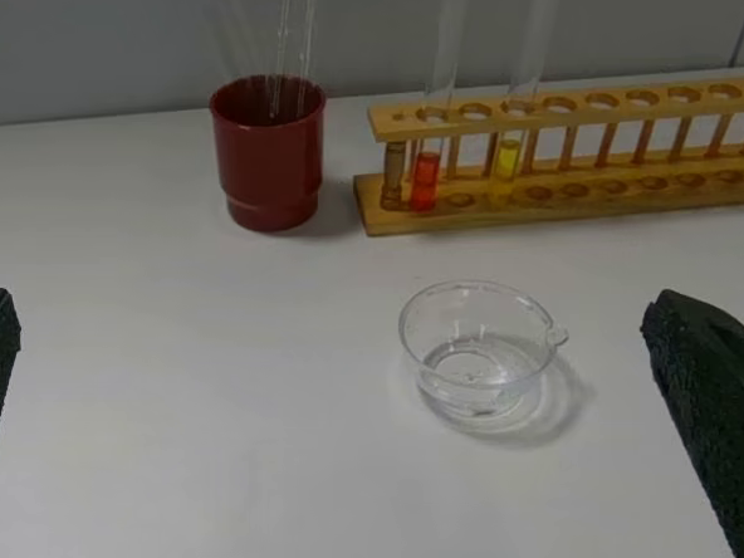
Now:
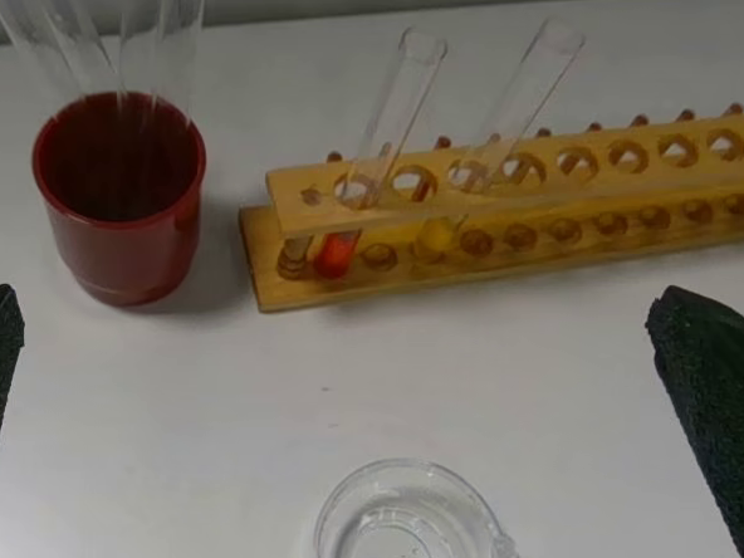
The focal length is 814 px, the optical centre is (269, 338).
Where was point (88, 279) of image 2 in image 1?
[237, 198]
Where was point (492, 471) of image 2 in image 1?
[556, 328]
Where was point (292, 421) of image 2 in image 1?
[390, 295]
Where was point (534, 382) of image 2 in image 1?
[593, 278]
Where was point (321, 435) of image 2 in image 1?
[413, 303]
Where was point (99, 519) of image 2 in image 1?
[237, 344]
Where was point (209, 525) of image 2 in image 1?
[321, 350]
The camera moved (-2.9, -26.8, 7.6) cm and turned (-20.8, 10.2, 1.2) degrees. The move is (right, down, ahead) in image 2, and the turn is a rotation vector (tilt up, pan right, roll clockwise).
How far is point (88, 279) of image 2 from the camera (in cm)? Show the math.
Same point in image 1: (237, 198)
Lens distortion: small
Corrected for the turn = (237, 198) rotated by (20.8, -10.2, -1.2) degrees = (65, -150)
Disparity in y = -150 - 279 = -429 px
Pixels from centre = -150 - 338 = -488 px
Depth = (focal length * move down - pixels from centre * move ahead) / disparity = (814 * (-26.8) - (-488) * 7.6) / (-429) = (-21815.2 - (-3708.8)) / (-429) = -18106.4 / (-429) = 42.2 cm
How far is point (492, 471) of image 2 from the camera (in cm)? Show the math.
Same point in image 1: (556, 328)
Lens distortion: small
Corrected for the turn = (556, 328) rotated by (20.8, -10.2, -1.2) degrees = (411, 20)
Disparity in y = 20 - 471 = -451 px
Pixels from centre = 20 - 338 = -318 px
Depth = (focal length * move down - pixels from centre * move ahead) / disparity = (814 * (-26.8) - (-318) * 7.6) / (-451) = (-21815.2 - (-2416.8)) / (-451) = -19398.4 / (-451) = 43.0 cm
